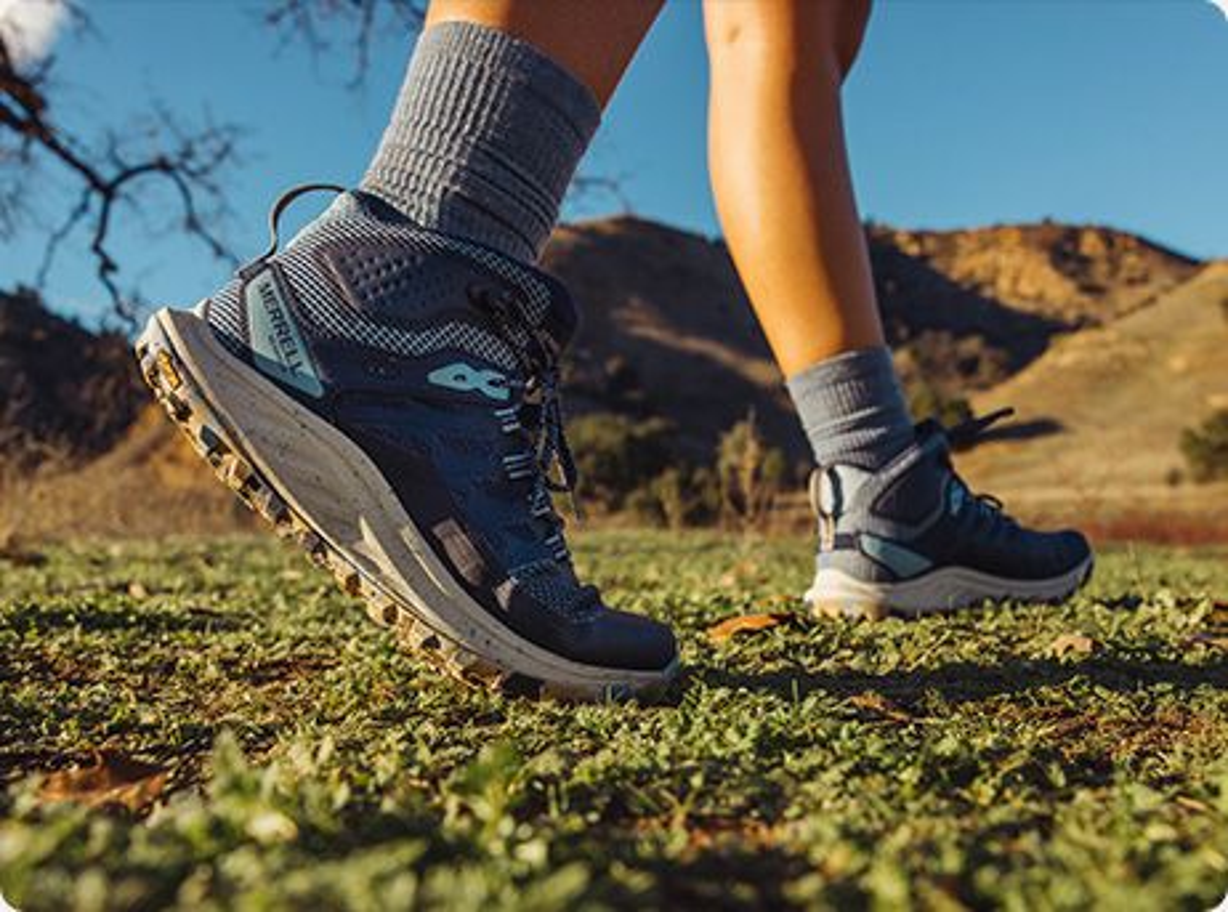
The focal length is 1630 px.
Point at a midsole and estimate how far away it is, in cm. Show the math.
Position in the image: (352, 503)
Opposite edges: (155, 317), (655, 679)
Size in pixels = sqrt((655 - 155)^2 + (679 - 317)^2) = 617 px
Actual size: about 26.6 cm
Distance from the camera = focal length * actual size / size in pixels = 1630 * 26.6 / 617 = 70.3 cm
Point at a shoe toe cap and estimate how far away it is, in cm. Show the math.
Position in the image: (625, 642)
Opposite edges: (578, 636), (676, 647)
Size in pixels = sqrt((676 - 578)^2 + (647 - 636)^2) = 99 px
Actual size: about 4.3 cm
Distance from the camera = focal length * actual size / size in pixels = 1630 * 4.3 / 99 = 70.8 cm
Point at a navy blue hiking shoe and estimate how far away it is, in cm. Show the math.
Position in the image: (408, 442)
Opposite edges: (259, 261), (615, 697)
Size in pixels = sqrt((615 - 259)^2 + (697 - 261)^2) = 563 px
Actual size: about 24.7 cm
Distance from the camera = focal length * actual size / size in pixels = 1630 * 24.7 / 563 = 71.5 cm
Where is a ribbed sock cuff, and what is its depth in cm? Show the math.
Position in the image: (485, 139)
Opposite edges: (474, 240), (493, 30)
Size in pixels = sqrt((493 - 474)^2 + (240 - 30)^2) = 211 px
Actual size: about 9.7 cm
Distance from the camera = focal length * actual size / size in pixels = 1630 * 9.7 / 211 = 74.9 cm
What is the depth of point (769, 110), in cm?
93.4
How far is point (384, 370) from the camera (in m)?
0.72
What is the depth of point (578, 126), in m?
0.77
